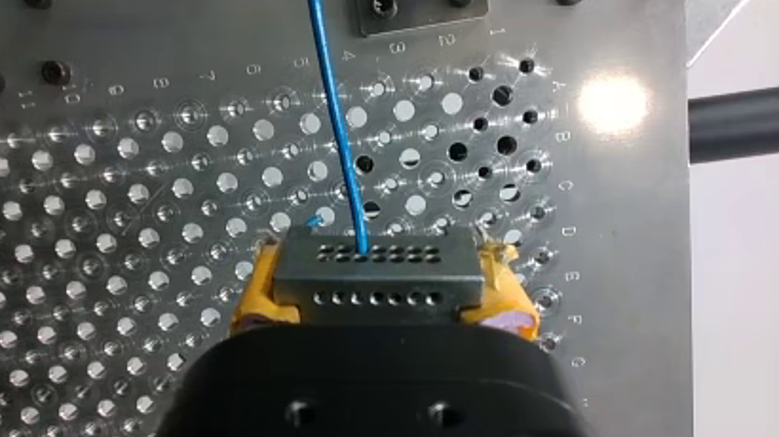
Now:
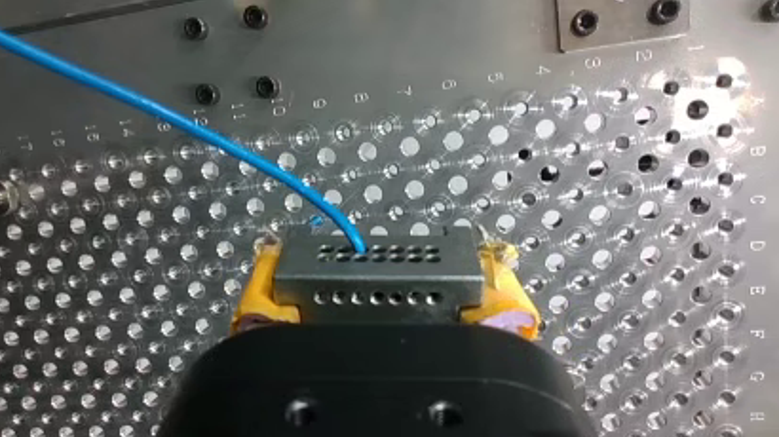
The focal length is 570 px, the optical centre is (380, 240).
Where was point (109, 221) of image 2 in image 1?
out of view
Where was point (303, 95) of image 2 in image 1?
[99, 81]
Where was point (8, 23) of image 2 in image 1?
out of view
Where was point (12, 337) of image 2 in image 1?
out of view
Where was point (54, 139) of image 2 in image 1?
out of view
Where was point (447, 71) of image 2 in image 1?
[250, 55]
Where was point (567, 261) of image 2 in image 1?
hidden
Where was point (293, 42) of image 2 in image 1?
[82, 23]
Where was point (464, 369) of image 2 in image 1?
on the gripper
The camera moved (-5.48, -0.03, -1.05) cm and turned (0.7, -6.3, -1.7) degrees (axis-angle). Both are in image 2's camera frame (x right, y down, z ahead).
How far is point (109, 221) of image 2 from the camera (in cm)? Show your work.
In image 1: out of view, so can't triangulate
Depth ~ 30.1 cm
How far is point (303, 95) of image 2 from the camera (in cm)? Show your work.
In image 1: (99, 81)
Lens distortion: small
Corrected for the turn = (99, 81) rotated by (-0.7, 6.3, 1.7) degrees = (178, 89)
Parallax in x = 178 - 303 = -125 px
Pixels from centre = 178 - 380 = -202 px
Depth = (focal length * move right - pixels from centre * move ahead) / parallax = (570 * (-5.48) - (-202) * (-1.05)) / (-125) = (-3123.6 - 212.1) / (-125) = -3335.7 / (-125) = 26.7 cm
